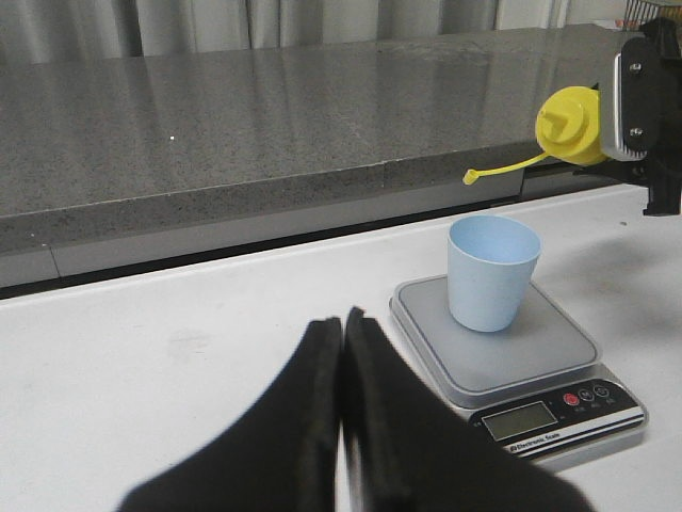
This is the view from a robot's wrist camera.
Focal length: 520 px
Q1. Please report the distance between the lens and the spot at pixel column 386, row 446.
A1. 7.0 centimetres

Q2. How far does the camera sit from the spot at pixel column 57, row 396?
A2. 44.7 centimetres

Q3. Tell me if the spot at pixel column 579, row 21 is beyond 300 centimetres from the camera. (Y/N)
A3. N

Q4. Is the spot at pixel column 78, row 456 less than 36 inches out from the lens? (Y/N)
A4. Y

